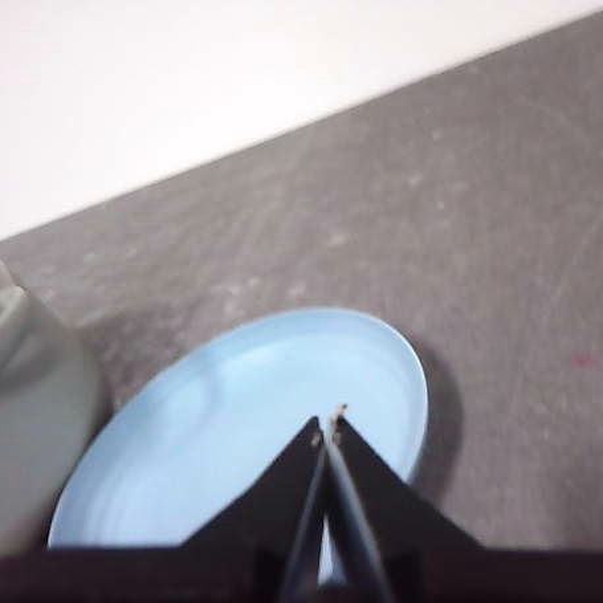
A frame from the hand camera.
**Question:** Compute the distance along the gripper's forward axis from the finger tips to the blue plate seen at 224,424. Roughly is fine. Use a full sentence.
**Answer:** Along the gripper's pointing direction, the blue plate seen at 224,424 lies ahead of the fingertips by 18 cm.

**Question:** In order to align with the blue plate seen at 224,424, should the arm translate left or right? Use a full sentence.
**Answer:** Measured against the claw, the blue plate seen at 224,424 lies left.

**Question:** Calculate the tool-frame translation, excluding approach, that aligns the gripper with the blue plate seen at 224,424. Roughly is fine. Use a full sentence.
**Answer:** In gripper coordinates, pointing the fingers straight at the blue plate seen at 224,424 calls for a shift of 6 cm to the left and 11 cm down.

